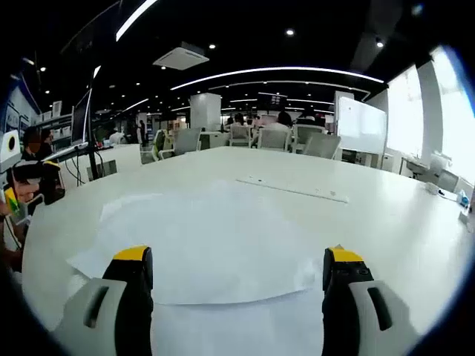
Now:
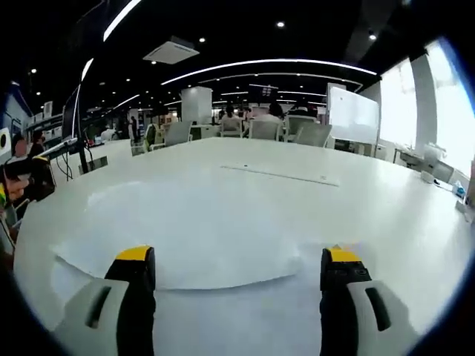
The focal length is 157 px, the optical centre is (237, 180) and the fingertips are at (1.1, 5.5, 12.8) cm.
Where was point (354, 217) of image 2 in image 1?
[360, 233]
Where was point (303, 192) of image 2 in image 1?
[313, 208]
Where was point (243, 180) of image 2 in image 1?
[253, 194]
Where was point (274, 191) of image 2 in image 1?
[286, 208]
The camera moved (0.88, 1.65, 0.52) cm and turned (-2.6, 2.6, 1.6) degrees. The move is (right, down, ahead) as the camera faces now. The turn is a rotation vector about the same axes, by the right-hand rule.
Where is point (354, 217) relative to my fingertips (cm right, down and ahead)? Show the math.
Match in image 1: (360, 233)
Lens distortion: too large to triangulate
Depth ~ 18.6 cm
Right of the camera ~ 17.9 cm
Down from the camera ~ 5.7 cm
From the fingertips = (right, down, depth) - fingertips = (17.9, 5.7, 18.6) - (1.1, 5.5, 12.8) = (16.8, 0.2, 5.8) cm
Between the fingers? no
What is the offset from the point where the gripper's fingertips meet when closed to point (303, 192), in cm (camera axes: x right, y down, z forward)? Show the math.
Match in image 1: (313, 208)
Lens distortion: small
With the camera's turn undone = (313, 208) rotated by (2.6, -2.6, -1.6) degrees = (305, 198)
Disparity in y = 198 - 192 = 6 px, too small to triangulate
Depth ~ 27.2 cm
Right of the camera ~ 12.3 cm
Down from the camera ~ 2.3 cm
From the fingertips = (right, down, depth) - fingertips = (12.3, 2.3, 27.2) - (1.1, 5.5, 12.8) = (11.2, -3.2, 14.4) cm
Between the fingers? no
